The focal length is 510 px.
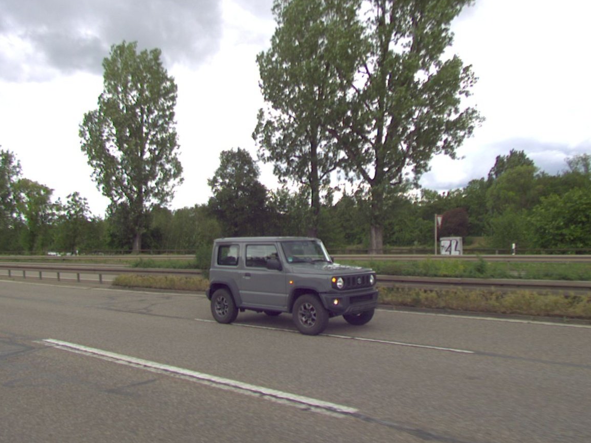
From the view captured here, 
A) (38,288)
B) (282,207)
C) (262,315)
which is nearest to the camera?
(262,315)

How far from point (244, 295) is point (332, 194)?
35.4 m

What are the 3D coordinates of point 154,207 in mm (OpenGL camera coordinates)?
(-16214, 1582, -58163)

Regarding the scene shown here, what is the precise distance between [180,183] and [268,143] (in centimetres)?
2141

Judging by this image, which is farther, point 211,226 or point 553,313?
point 211,226

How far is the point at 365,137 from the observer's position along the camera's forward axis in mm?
38184

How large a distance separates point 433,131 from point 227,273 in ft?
93.3

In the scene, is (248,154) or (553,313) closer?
(553,313)

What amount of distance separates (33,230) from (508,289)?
80.5 m

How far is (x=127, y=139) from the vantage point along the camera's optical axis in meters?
54.9

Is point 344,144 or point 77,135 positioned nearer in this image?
point 344,144

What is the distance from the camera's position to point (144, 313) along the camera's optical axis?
1114 cm

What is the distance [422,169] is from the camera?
41832 millimetres

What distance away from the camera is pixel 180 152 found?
200ft

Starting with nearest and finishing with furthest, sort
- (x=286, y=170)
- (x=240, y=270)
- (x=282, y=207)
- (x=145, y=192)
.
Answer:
(x=240, y=270) < (x=286, y=170) < (x=282, y=207) < (x=145, y=192)

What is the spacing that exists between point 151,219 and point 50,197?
28.4 metres

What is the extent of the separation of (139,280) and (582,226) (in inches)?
1028

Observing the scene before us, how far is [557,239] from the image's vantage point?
105 ft

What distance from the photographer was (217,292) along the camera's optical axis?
33.9 feet

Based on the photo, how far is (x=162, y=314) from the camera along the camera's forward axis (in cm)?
1092

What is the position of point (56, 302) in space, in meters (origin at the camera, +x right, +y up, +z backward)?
(-6.48, -2.14, -13.57)

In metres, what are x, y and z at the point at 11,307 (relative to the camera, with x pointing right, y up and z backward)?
(-7.18, -2.11, -12.57)

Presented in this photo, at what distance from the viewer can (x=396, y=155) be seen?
1376 inches
